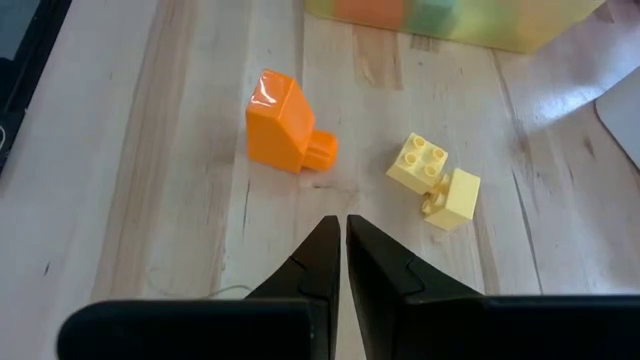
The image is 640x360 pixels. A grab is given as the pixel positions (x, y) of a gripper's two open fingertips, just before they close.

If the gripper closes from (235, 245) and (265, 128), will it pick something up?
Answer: No

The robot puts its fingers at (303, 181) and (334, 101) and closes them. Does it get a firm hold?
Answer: No

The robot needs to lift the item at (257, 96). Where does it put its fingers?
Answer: [[270, 179], [304, 84]]

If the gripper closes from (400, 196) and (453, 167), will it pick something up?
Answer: Yes

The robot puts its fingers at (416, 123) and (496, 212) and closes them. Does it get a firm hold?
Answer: No

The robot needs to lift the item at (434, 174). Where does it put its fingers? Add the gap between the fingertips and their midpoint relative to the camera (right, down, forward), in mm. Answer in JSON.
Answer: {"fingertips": [[404, 200], [454, 162]], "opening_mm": 56, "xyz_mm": [82, 2, 239]}

